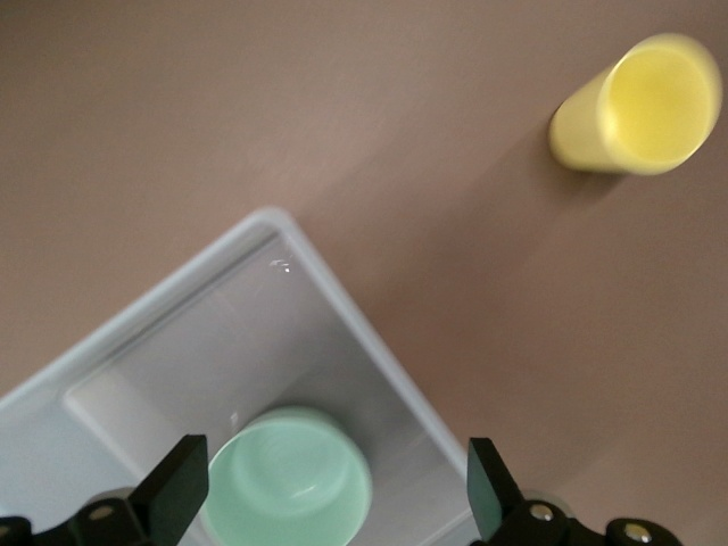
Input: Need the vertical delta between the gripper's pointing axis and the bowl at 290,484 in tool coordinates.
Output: 12.5 cm down
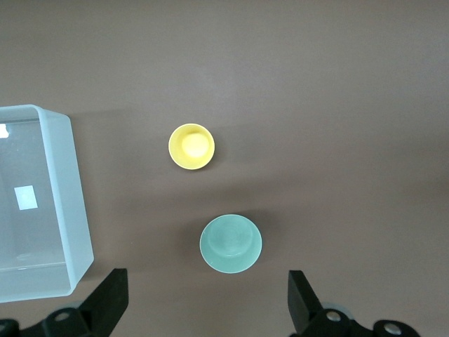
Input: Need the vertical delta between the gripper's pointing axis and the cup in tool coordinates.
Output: 7.7 cm up
